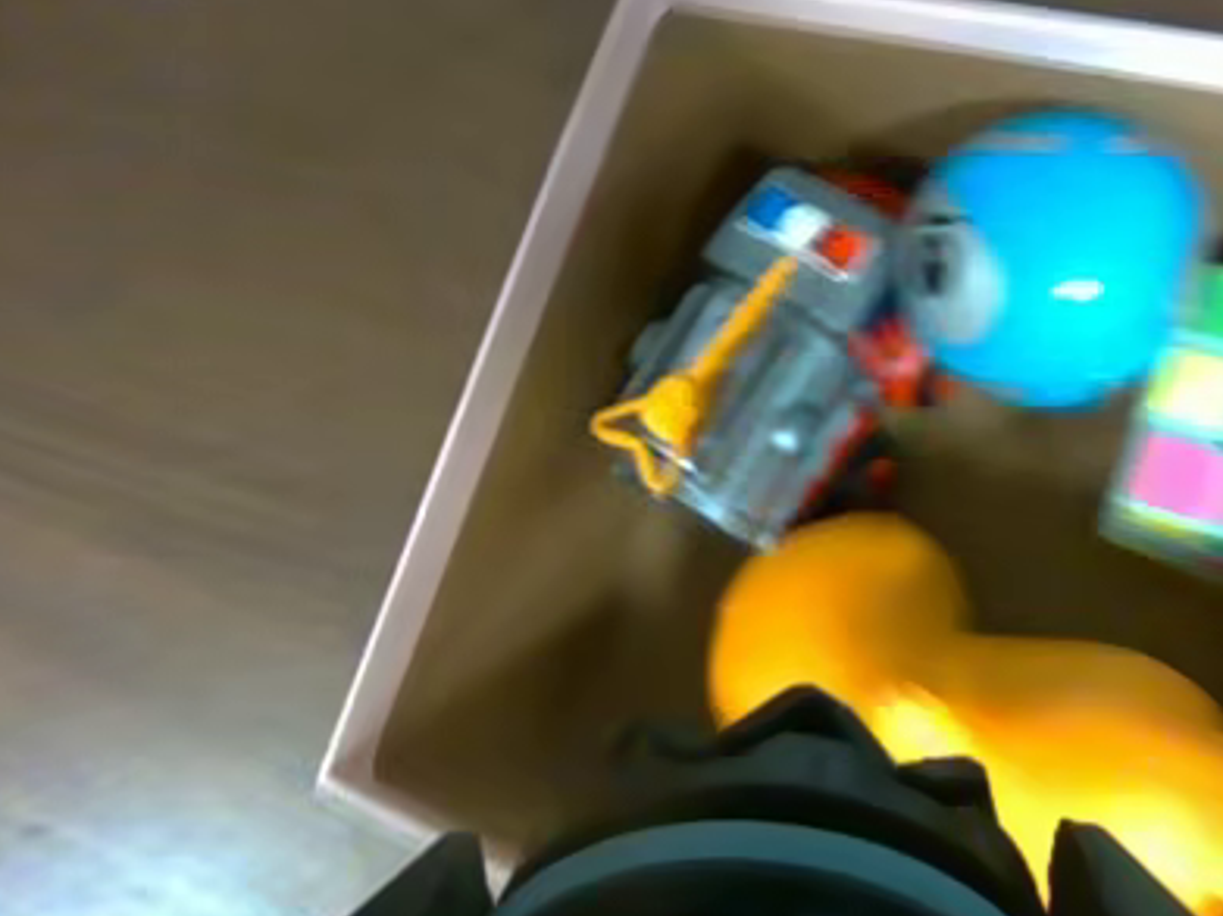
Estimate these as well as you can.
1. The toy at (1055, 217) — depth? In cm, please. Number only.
18.7
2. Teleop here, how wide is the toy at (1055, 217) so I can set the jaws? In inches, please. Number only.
2.1
